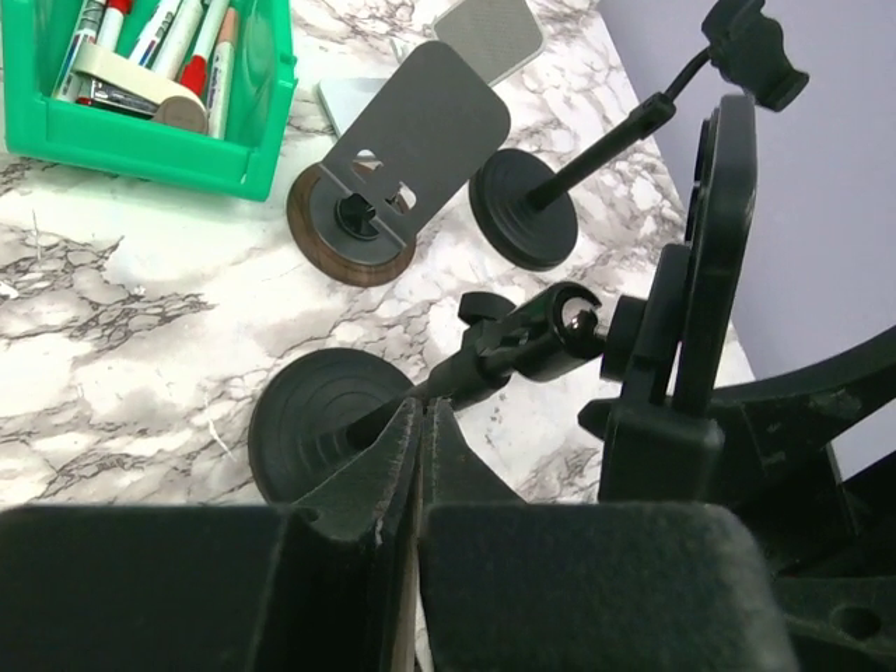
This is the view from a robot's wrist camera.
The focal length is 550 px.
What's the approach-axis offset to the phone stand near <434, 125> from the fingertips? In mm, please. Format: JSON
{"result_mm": 205}
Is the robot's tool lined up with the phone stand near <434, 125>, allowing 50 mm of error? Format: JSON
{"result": true}
